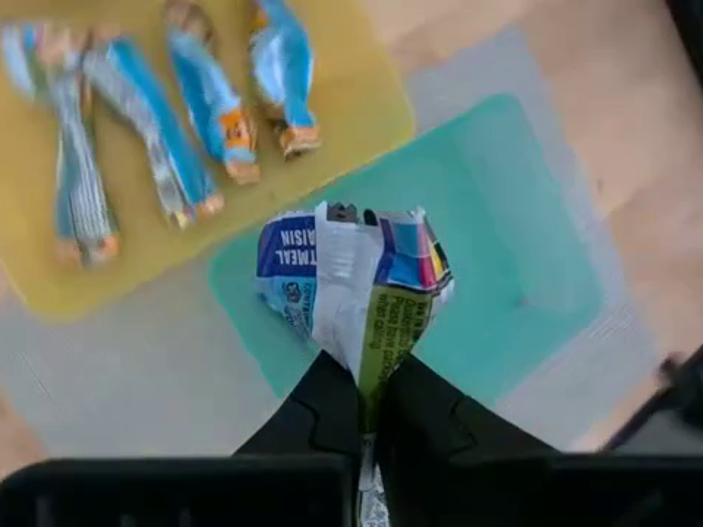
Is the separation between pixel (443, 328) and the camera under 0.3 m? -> no
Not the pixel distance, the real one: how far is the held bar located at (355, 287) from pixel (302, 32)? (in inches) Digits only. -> 11
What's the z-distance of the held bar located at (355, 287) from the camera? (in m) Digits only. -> 0.08
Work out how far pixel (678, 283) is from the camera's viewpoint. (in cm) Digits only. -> 52
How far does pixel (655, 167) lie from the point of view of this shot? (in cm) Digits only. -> 51
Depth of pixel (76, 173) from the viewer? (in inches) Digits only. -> 10
